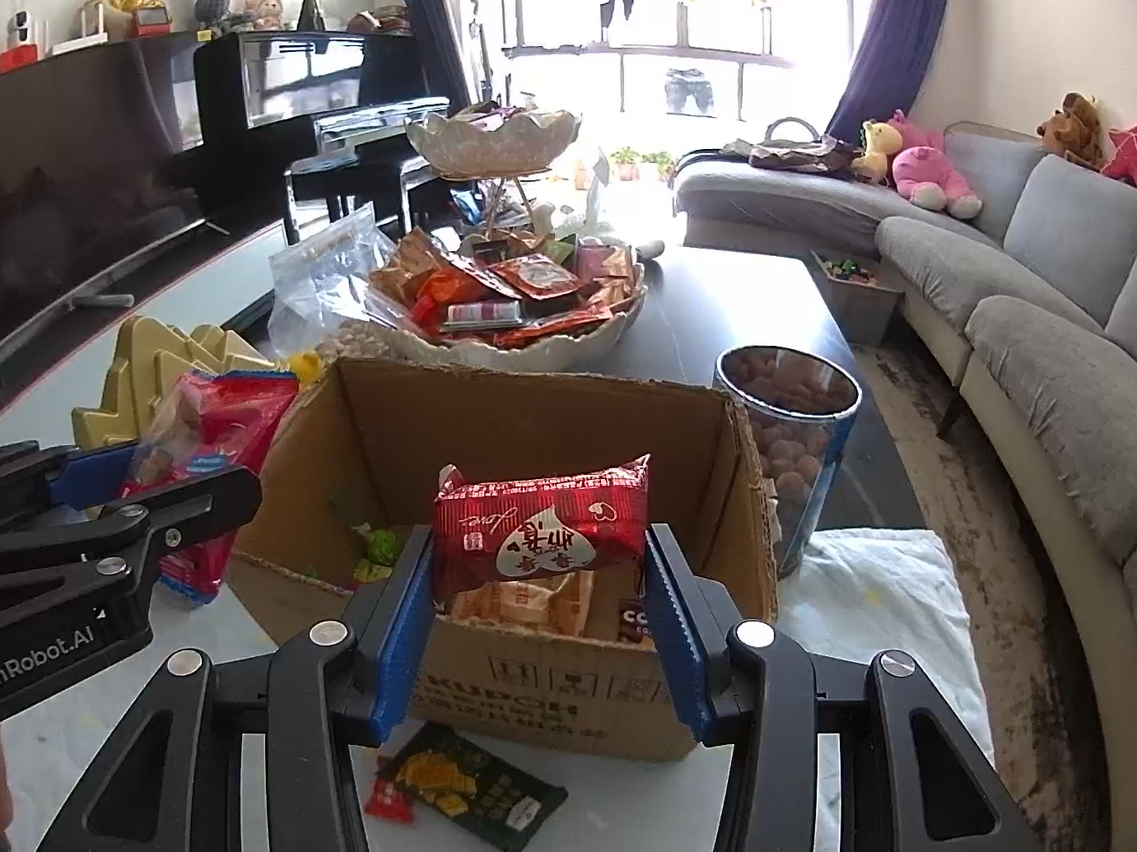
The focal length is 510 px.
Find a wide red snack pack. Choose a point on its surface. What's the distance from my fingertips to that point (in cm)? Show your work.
Where the fingertips would meet: at (543, 539), depth: about 12.9 cm
Wide red snack pack: at (541, 524), depth: about 10.7 cm
Forward = object depth - fingertip depth = 10.7 - 12.9 = -2.2 cm
Right of the fingertips: about -0.1 cm
Down from the fingertips: about -1.0 cm
Straight-line distance = sqrt(forward^2 + right^2 + down^2) = sqrt((-2.2)^2 + (-0.1)^2 + (-1.0)^2) = 2.4 cm
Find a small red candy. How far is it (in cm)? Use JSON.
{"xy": [389, 796], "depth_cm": 19.3}
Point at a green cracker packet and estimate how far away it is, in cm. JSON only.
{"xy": [475, 792], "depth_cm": 19.7}
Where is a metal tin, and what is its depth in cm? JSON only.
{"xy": [796, 426], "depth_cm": 25.0}
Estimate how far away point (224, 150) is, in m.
1.352
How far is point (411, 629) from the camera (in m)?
0.087
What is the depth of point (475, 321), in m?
0.439
